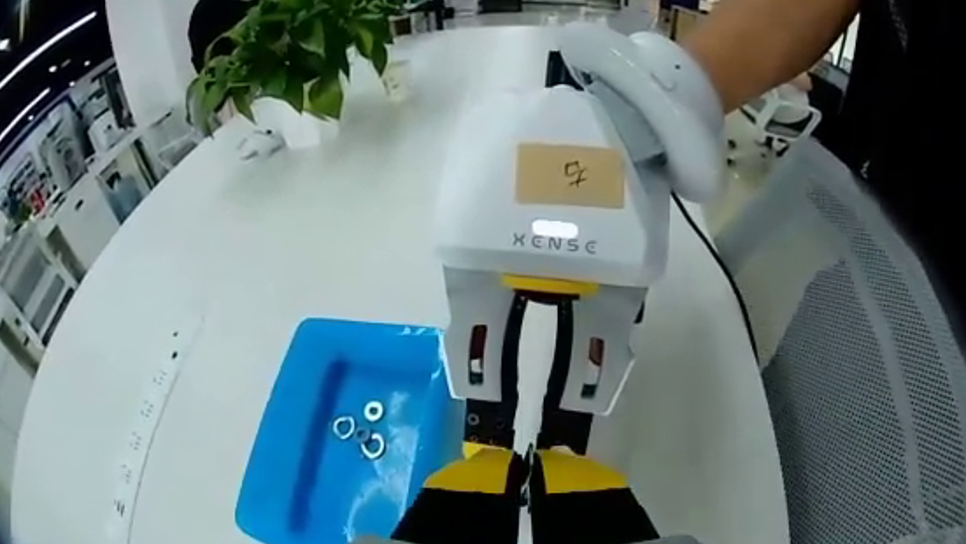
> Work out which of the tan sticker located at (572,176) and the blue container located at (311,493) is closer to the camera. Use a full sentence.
Of the tan sticker located at (572,176) and the blue container located at (311,493), the camera is closer to the tan sticker.
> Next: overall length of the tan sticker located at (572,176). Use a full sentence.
The estimated length of the tan sticker located at (572,176) is 2.5 centimeters.
